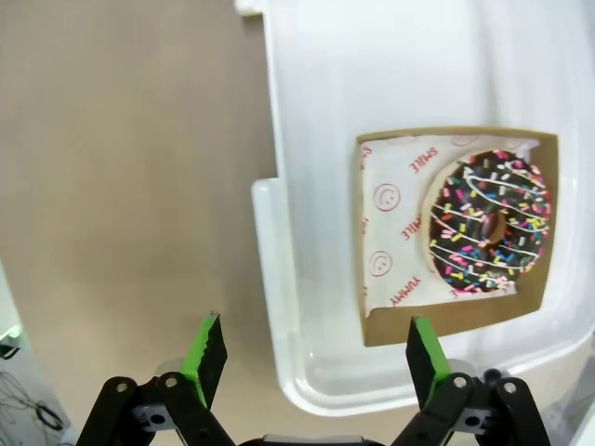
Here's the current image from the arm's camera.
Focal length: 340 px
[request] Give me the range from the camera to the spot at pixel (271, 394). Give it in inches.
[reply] 10.3
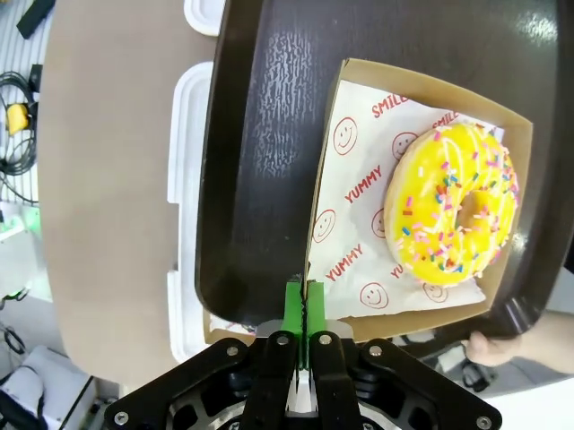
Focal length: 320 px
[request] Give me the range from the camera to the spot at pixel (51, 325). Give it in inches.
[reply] 61.6
